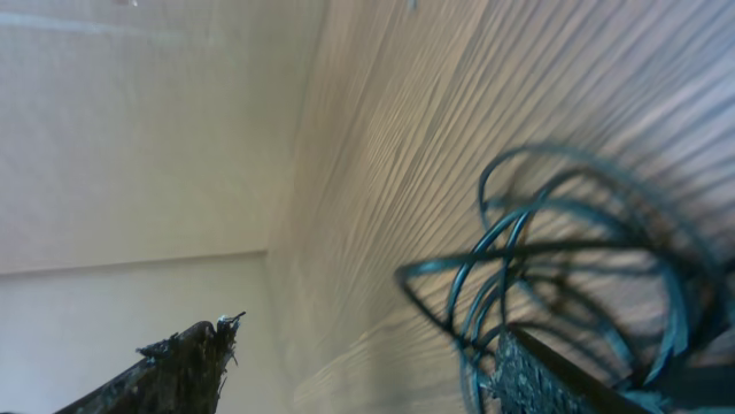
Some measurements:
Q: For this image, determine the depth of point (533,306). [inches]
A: 8.4
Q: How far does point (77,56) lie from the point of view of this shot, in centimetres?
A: 45.3
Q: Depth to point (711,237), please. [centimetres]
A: 13.7
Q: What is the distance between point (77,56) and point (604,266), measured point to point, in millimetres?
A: 582
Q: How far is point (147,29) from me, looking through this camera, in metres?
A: 0.447
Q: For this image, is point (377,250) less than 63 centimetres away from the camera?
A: yep
